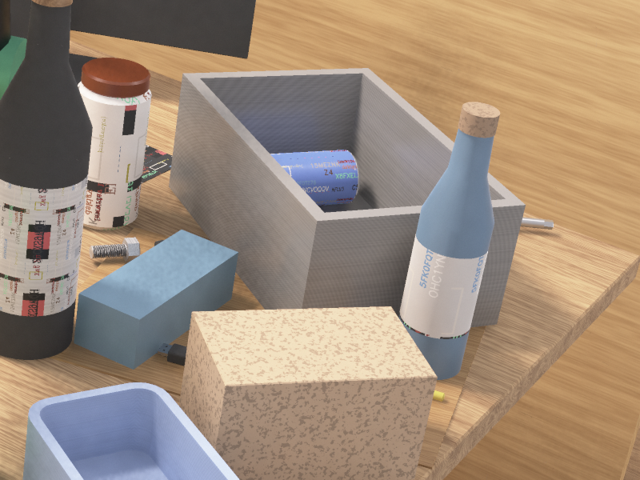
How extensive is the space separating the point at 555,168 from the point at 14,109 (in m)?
0.800

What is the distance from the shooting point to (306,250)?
1.271 meters

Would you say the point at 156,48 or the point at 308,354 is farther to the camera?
the point at 156,48

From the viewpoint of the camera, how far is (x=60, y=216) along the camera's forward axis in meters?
1.176

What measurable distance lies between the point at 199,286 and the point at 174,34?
1.514 ft

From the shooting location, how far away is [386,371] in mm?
1117

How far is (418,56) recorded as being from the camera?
181.4 centimetres

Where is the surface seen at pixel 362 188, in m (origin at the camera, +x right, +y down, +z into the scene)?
(0.042, -0.052, 1.575)

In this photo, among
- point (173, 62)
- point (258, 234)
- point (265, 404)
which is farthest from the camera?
point (173, 62)

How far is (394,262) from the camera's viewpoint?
1306 mm

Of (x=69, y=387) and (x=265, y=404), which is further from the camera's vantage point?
(x=69, y=387)

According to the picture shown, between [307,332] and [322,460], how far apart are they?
3.70 inches

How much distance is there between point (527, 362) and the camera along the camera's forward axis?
1348 mm

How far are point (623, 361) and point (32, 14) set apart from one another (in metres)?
0.936

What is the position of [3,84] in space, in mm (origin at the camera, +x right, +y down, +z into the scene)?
(-291, -143, 1441)

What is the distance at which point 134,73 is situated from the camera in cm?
139.4

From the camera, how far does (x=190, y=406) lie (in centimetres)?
115.7
